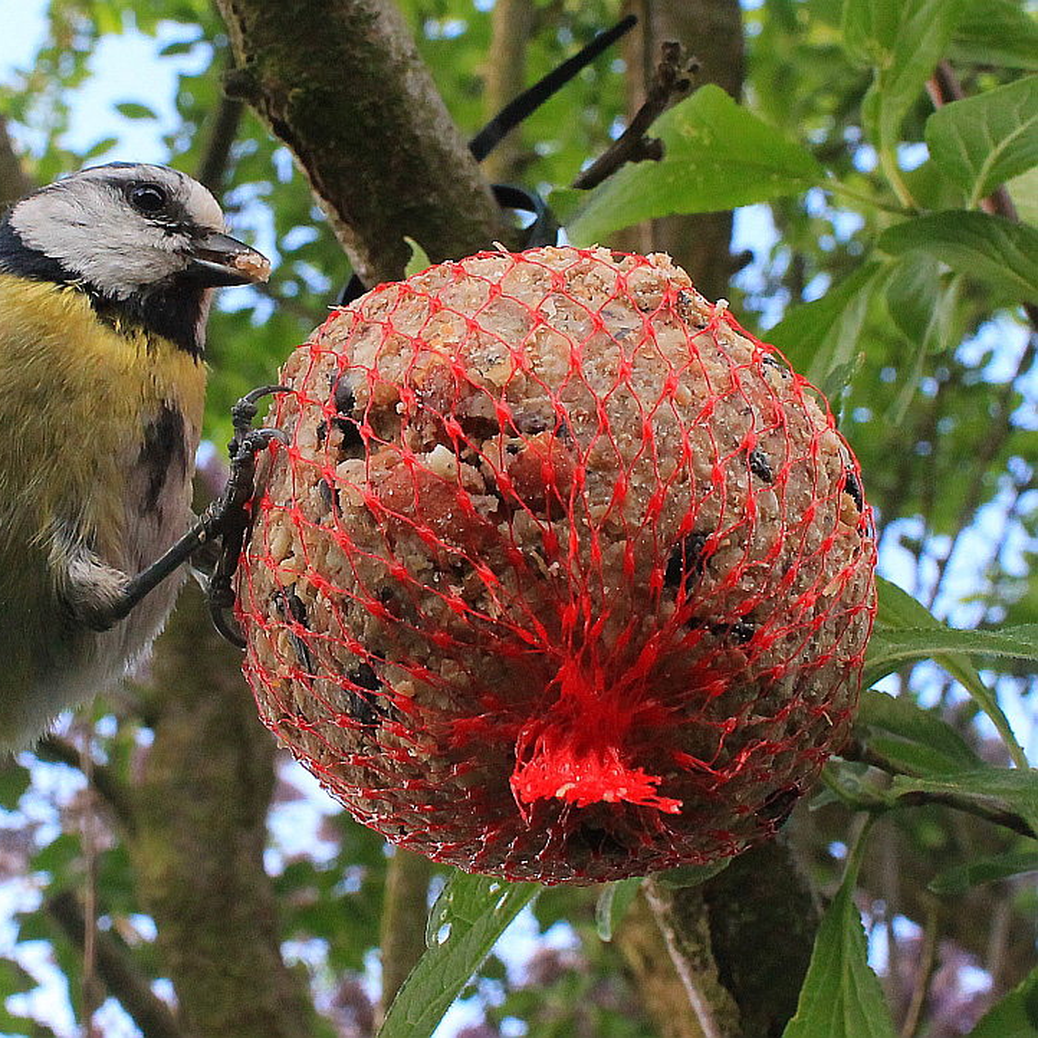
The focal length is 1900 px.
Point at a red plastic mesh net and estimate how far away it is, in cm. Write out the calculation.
Position in the image: (555, 567)
Edges: (340, 312), (775, 825)
Apparent size = √((775 - 340)² + (825 - 312)²) = 673 px
Real size ≈ 7.7 cm
Depth = focal length × real size / apparent size = 1900 × 7.7 / 673 = 21.7 cm
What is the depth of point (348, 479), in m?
0.22
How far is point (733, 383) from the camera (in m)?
0.22
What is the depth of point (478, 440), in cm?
21.7
